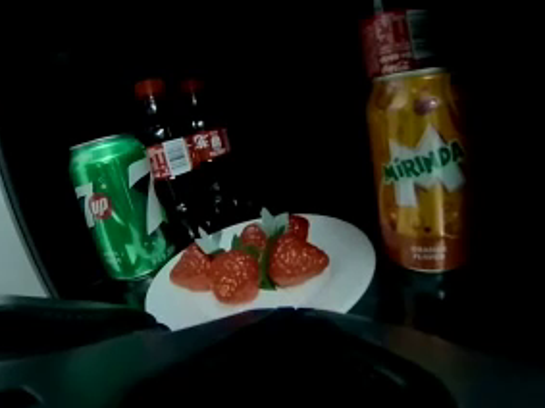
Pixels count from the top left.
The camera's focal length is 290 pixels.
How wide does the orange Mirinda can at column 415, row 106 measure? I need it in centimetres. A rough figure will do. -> The orange Mirinda can at column 415, row 106: about 5 centimetres.
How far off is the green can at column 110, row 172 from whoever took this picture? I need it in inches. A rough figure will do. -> Its depth is about 7 inches.
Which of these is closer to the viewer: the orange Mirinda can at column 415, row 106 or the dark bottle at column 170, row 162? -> The orange Mirinda can is nearer the lens.
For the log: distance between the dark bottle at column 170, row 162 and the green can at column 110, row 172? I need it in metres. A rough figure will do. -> Close to 0.06 metres.
